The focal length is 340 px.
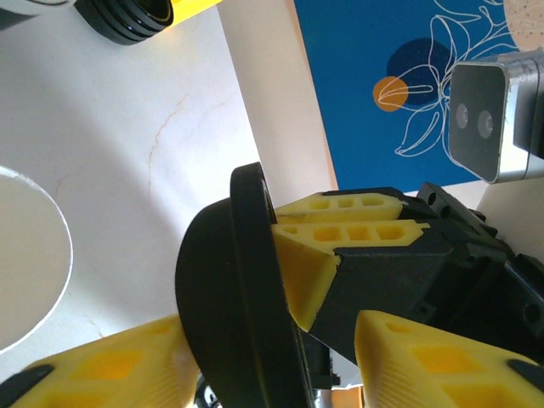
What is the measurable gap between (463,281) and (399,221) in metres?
0.031

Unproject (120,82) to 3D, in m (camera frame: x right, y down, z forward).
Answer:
(-0.171, -0.135, 0.372)

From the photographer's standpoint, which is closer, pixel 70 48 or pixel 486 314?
pixel 486 314

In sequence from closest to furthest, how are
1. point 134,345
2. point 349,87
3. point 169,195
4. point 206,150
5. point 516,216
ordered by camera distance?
point 134,345
point 516,216
point 169,195
point 206,150
point 349,87

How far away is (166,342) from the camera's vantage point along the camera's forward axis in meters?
0.073

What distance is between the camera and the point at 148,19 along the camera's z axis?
0.336 metres

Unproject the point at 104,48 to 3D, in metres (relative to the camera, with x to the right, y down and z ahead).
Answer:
(-0.182, -0.168, 0.360)

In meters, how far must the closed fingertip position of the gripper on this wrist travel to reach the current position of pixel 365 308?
0.040

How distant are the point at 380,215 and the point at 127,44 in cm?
36.3

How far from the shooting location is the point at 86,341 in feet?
0.957

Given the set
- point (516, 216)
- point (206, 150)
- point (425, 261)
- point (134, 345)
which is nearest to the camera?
point (134, 345)

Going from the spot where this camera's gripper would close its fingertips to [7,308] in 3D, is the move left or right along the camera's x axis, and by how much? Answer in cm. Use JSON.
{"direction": "left", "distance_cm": 12.4}

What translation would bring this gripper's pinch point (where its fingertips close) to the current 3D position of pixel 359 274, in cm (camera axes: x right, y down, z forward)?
(2.8, -1.1, 2.0)

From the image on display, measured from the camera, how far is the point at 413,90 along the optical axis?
59.2 centimetres

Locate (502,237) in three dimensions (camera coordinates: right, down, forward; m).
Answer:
(0.095, 0.014, 0.137)

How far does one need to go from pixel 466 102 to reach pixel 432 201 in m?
0.050

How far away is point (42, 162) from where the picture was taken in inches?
11.08

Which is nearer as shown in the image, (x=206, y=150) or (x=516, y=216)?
(x=516, y=216)

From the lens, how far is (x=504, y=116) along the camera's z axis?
0.107m

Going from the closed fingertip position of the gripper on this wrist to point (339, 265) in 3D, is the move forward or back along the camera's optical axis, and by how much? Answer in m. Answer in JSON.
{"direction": "forward", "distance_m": 0.019}

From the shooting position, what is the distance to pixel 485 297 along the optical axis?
117 millimetres

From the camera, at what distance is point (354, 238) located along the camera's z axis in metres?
0.127

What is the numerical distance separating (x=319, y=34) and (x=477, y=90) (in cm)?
56.4

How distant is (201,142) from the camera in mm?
496

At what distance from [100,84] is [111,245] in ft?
0.553

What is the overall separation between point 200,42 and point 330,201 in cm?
48.2
